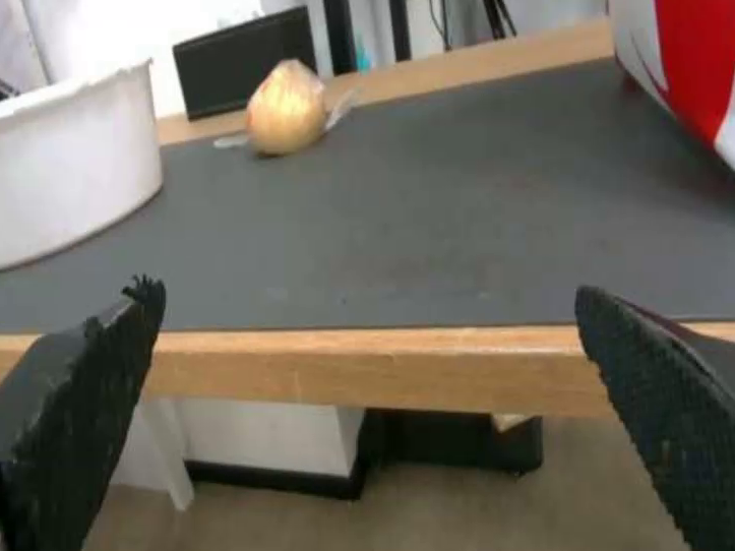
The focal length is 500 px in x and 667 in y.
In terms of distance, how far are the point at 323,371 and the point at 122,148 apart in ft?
0.921

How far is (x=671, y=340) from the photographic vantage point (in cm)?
9.7

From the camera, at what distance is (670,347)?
96 millimetres

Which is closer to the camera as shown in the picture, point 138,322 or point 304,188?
point 138,322

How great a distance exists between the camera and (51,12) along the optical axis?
1005 mm

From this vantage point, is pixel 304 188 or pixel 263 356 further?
pixel 304 188

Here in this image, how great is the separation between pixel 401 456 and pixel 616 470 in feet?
1.608

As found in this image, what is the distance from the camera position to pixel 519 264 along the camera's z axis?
0.256 metres

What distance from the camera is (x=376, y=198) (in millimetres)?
364

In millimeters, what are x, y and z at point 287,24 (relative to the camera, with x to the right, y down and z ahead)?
(-124, -289, 770)

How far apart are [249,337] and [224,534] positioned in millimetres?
1111

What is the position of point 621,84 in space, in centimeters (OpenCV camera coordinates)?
(21.6, -12.1, 44.3)

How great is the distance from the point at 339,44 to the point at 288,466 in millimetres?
775

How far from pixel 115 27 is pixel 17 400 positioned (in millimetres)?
1076

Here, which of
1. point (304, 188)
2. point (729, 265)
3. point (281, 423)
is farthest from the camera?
point (281, 423)

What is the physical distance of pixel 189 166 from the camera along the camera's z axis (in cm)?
57.4

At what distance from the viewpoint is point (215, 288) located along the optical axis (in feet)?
1.028

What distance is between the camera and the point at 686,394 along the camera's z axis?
0.295 ft

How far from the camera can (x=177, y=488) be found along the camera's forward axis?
132.4 centimetres

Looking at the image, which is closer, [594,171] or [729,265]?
[729,265]

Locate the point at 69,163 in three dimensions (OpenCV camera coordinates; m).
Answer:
(-0.234, -0.066, 0.378)

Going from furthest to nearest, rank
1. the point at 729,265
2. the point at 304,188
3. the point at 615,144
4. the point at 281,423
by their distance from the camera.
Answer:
the point at 281,423
the point at 304,188
the point at 615,144
the point at 729,265

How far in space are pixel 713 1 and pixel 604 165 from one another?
116 millimetres
